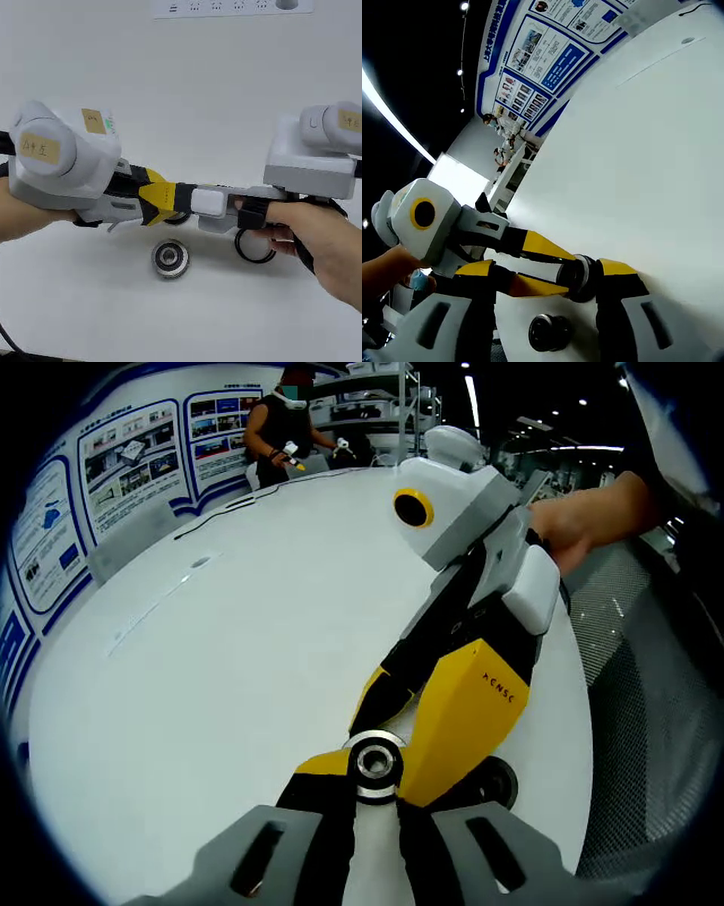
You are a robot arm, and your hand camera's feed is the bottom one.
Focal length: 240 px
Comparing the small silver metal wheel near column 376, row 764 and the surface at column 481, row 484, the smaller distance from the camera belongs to the surface at column 481, row 484.
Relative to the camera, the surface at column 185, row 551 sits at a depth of 0.423 metres.
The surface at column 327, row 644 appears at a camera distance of 0.205 metres.
